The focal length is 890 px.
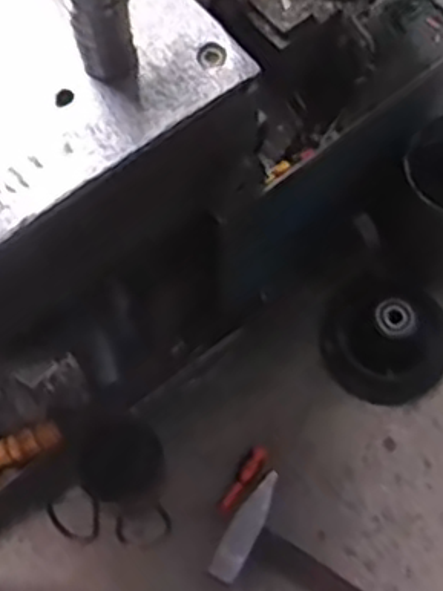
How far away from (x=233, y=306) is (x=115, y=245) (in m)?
0.146

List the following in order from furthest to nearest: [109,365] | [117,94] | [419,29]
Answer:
[109,365]
[419,29]
[117,94]

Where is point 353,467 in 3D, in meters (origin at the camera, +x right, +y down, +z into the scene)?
(0.141, 0.184, 0.960)

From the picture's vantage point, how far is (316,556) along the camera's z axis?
35.74 inches

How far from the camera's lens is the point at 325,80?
82.4 centimetres

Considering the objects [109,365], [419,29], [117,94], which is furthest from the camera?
[109,365]

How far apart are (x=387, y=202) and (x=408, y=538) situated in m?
0.369

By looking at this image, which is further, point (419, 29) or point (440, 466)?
point (440, 466)

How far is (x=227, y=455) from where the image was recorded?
939 millimetres

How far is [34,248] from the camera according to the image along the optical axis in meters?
0.908

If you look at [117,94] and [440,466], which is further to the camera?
[440,466]

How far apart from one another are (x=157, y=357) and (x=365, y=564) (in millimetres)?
302

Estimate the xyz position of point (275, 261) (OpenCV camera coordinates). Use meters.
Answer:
(0.059, -0.038, 0.976)

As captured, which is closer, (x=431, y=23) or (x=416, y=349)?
(x=431, y=23)

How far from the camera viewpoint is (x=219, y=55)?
609 mm

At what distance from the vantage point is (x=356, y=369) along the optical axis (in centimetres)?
98.2

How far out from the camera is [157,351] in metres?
0.959

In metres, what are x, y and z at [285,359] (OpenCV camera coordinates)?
(0.072, 0.071, 1.003)

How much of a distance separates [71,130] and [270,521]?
0.486 m

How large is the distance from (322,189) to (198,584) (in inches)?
17.31

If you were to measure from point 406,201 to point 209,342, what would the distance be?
28.4 cm

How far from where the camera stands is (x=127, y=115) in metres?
0.591

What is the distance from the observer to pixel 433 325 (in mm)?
1012
